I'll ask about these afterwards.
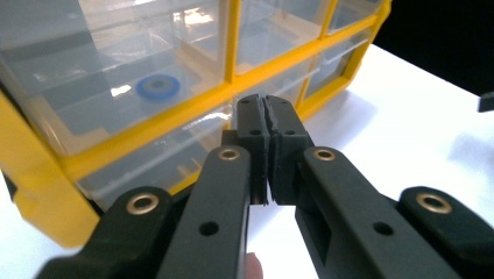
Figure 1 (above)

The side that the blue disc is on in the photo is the left.
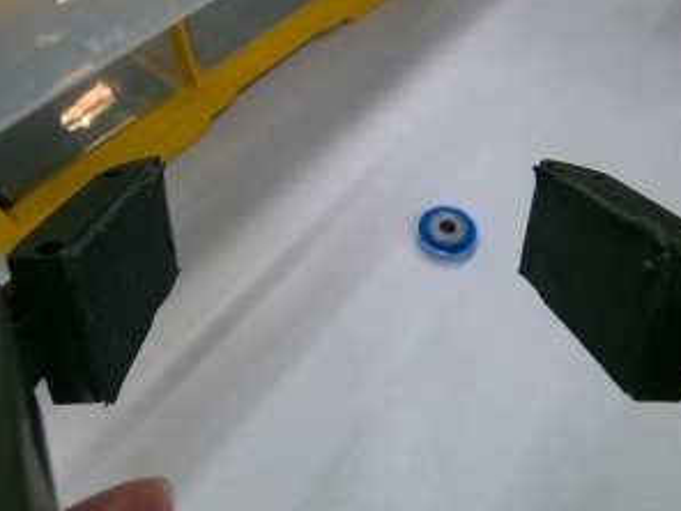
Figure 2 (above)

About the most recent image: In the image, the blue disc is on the right.
